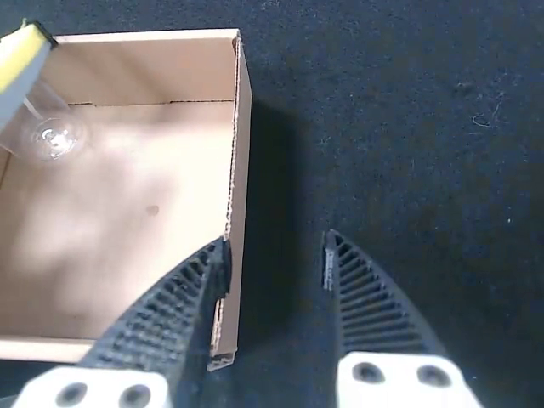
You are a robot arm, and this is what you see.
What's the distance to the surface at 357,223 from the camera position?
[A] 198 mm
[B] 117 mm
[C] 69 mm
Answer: A
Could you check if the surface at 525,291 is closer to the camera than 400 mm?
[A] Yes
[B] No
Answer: A
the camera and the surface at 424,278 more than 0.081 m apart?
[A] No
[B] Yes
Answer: B
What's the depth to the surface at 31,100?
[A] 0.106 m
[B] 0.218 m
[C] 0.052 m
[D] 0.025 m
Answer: B
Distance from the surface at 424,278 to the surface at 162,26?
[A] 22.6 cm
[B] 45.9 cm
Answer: A
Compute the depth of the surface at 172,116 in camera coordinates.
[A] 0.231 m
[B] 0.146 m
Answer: A
